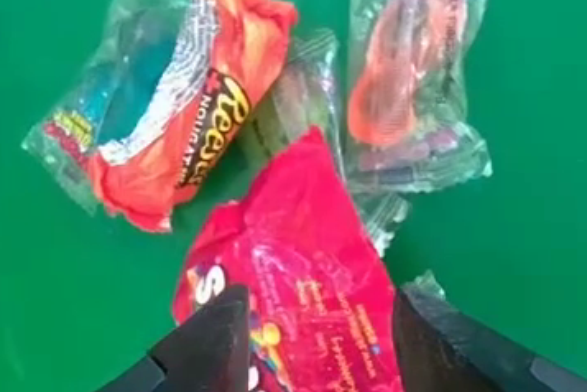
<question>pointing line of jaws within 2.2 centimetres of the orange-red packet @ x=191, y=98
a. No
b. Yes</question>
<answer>a</answer>
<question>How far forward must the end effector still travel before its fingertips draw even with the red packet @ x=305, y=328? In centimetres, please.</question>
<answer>2.1 centimetres</answer>
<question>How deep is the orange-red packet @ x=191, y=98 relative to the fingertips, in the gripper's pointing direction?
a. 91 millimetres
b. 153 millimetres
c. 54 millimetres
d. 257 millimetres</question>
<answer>c</answer>
